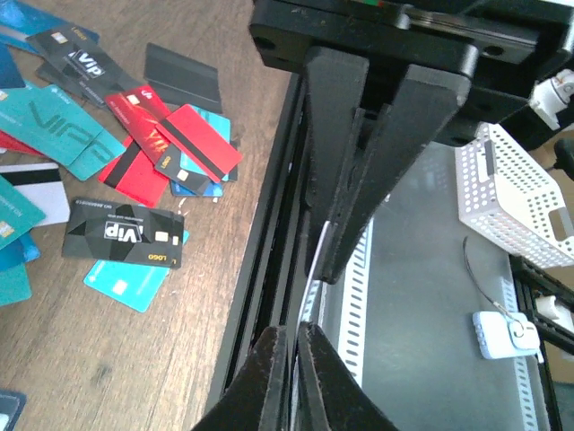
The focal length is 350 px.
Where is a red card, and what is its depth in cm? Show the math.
Position in the image: (184, 127)
Edge pixels: (171, 115), (229, 170)
Span in pixels = √((229 − 171)² + (170 − 115)²) = 80 px
True span ≈ 8.5 cm
Depth = focal length × true span ÷ span in pixels = 350 × 8.5 ÷ 80 = 37.2 cm
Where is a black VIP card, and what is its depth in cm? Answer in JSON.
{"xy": [106, 231], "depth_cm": 29.8}
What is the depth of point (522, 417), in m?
0.532
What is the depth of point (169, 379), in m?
0.286
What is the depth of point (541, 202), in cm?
80.7
